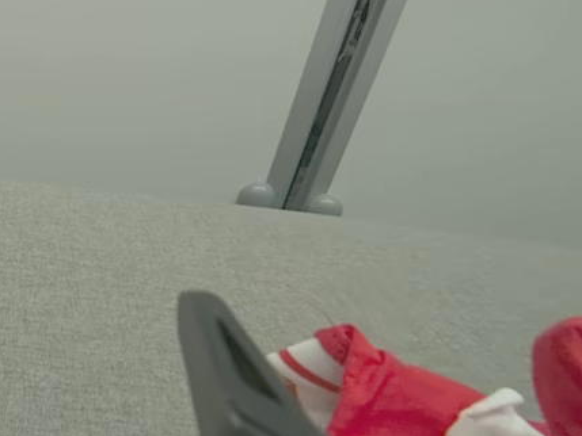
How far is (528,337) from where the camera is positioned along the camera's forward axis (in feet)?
1.178

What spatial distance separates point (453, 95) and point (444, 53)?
48mm

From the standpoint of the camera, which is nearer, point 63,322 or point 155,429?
point 155,429

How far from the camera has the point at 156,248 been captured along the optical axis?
0.342 meters

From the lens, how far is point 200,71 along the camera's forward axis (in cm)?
70.0

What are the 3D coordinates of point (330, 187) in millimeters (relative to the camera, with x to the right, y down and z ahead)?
(40, -33, 807)

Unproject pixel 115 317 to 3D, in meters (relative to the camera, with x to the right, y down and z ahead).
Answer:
(-0.071, 0.042, 0.272)

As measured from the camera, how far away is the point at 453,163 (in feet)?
2.690

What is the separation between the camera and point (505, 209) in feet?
2.839

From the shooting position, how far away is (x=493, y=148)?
822 millimetres

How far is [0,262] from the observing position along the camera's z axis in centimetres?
28.6

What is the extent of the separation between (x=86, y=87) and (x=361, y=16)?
0.283 metres

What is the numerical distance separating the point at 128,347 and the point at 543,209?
704mm

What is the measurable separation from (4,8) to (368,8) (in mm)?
358

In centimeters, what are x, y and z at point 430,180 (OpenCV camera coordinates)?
(14.5, -3.9, 82.7)

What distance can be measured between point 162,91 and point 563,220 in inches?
19.19

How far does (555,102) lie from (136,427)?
69.1 cm

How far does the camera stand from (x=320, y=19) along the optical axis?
71.2cm

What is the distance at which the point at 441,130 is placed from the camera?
0.798m
